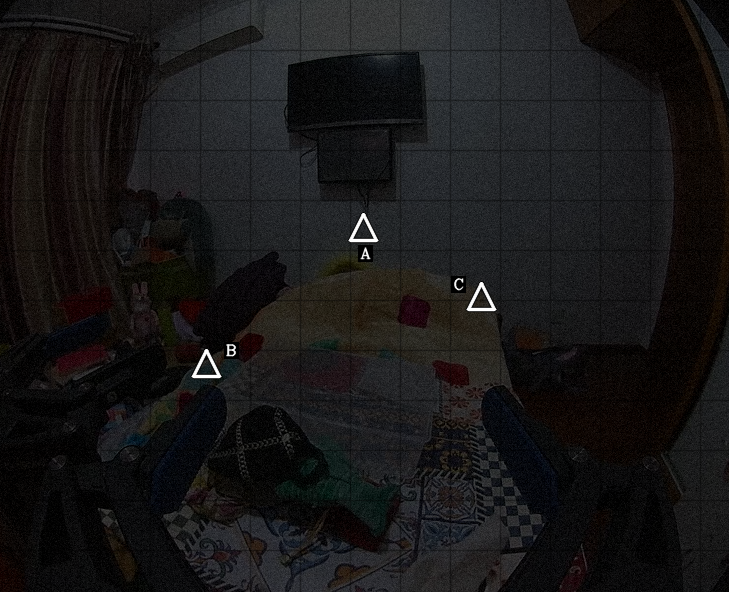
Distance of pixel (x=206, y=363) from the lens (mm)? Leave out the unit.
757
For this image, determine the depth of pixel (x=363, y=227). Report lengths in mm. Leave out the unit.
1654
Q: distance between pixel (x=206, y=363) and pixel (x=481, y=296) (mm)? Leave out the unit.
864
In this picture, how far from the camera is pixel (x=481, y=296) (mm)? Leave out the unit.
931
